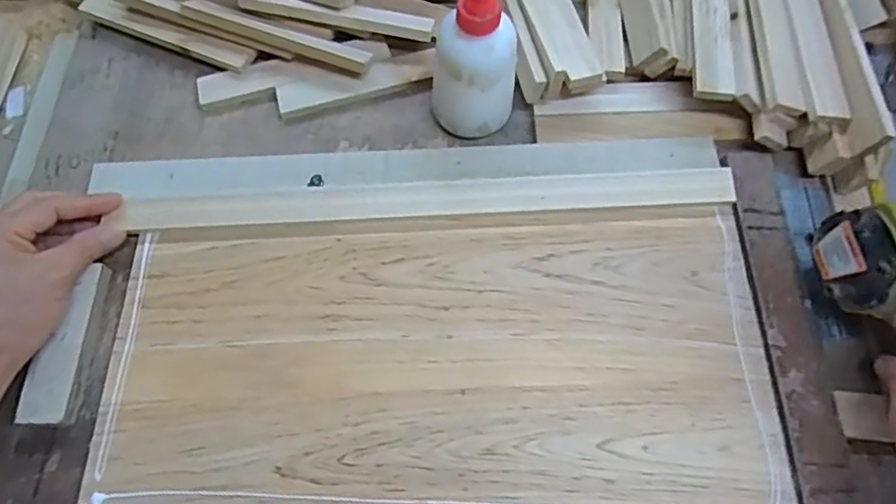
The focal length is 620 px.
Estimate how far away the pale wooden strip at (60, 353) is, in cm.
40.9
